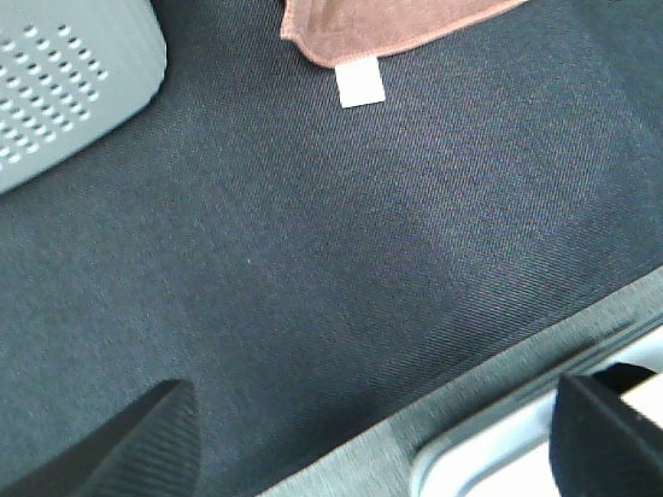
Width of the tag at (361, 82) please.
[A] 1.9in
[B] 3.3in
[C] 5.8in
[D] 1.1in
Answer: [D]
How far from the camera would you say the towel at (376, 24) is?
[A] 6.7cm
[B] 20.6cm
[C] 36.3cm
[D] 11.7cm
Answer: [C]
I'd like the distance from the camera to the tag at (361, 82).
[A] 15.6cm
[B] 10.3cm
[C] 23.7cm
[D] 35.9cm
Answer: [D]
